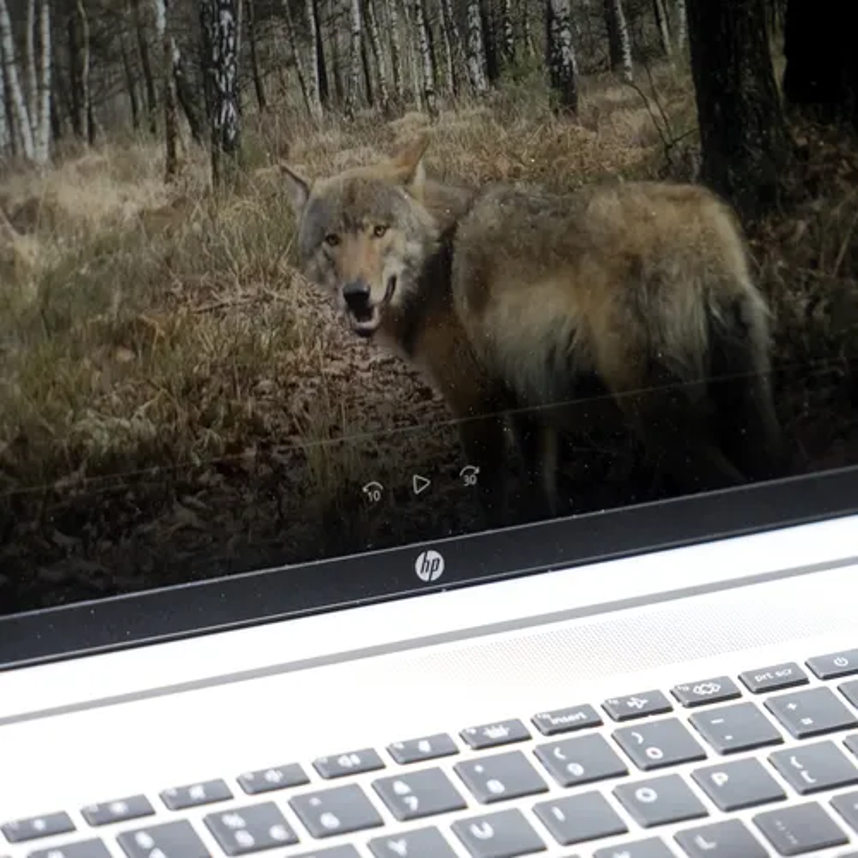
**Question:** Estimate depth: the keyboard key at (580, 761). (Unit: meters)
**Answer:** 0.466

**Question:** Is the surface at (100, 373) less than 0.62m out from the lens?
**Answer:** yes

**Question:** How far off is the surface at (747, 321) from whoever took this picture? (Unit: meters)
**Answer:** 0.540

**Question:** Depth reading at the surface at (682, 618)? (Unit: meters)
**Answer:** 0.520

